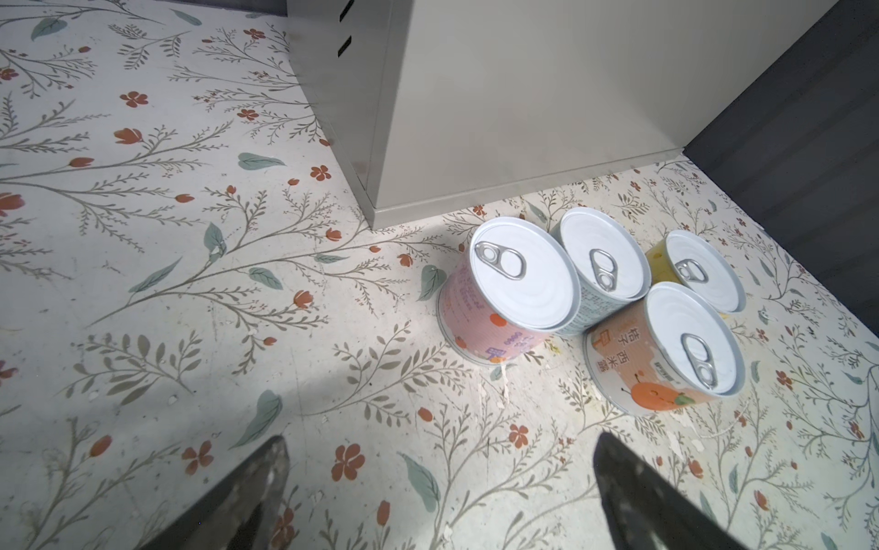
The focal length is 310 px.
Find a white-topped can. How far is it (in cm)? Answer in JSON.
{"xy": [609, 258], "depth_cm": 22.0}
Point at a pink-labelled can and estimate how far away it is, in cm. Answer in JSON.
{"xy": [508, 299], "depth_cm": 17.2}
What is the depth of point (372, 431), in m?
0.173
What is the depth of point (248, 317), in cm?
18.2
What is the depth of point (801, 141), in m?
0.465
